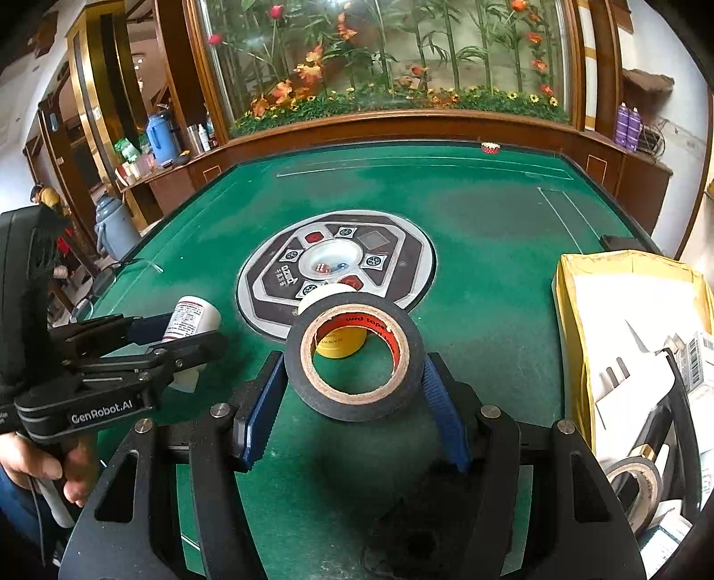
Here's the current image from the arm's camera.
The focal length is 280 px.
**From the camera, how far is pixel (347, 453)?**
5.2 inches

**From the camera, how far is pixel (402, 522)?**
3.9 inches

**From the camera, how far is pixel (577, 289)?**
5.4 inches

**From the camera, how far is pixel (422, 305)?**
8.0 inches

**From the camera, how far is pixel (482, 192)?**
12.8 inches

